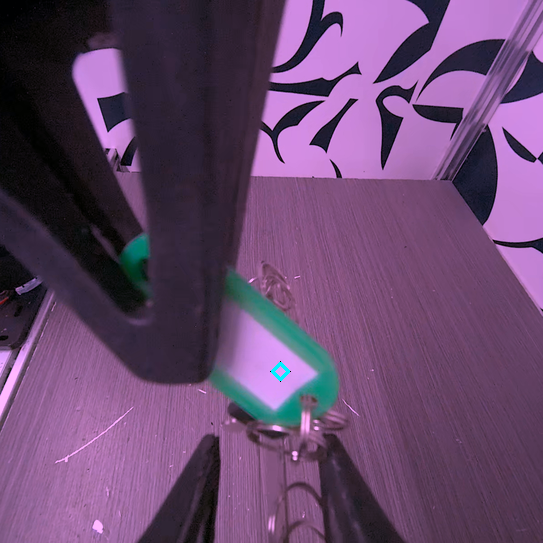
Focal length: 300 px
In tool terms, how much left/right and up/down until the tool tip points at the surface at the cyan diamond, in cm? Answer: right 0.3 / up 4.5
